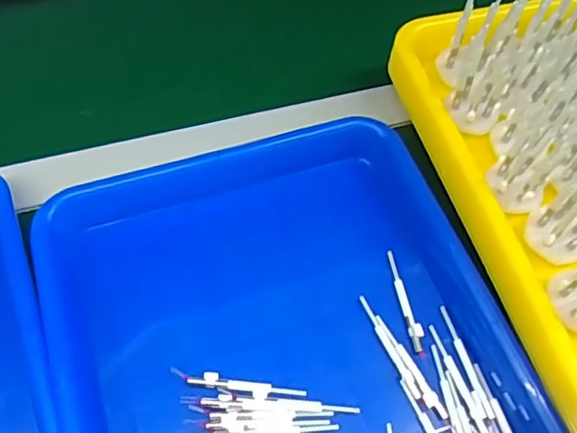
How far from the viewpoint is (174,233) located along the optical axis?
1.222ft

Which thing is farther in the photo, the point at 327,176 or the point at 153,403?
the point at 327,176

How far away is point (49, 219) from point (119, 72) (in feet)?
1.86

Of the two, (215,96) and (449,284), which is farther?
(215,96)

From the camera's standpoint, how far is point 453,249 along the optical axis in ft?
1.18

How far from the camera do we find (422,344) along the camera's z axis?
34.6 centimetres

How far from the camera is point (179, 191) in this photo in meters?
0.38

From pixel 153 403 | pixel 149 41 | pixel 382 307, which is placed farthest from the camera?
pixel 149 41

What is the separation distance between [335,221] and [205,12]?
58.7cm

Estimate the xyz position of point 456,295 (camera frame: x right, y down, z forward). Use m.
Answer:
(0.105, 0.049, 0.357)

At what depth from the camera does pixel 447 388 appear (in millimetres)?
334

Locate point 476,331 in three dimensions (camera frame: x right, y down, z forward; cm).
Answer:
(11.6, 7.0, 35.3)

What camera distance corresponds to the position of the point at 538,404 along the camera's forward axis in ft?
1.02

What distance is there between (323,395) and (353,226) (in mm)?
112

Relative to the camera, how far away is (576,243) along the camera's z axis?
13.42 inches

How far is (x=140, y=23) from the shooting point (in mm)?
851

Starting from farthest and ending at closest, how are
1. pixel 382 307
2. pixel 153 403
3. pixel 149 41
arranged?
pixel 149 41, pixel 382 307, pixel 153 403

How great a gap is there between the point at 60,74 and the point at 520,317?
2.323 ft

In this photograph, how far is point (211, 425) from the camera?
315 mm

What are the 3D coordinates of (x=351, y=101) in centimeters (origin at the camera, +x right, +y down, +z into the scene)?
(5.0, -9.1, 45.6)

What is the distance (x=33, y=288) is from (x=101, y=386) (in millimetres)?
69

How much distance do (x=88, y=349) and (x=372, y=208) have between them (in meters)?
0.20
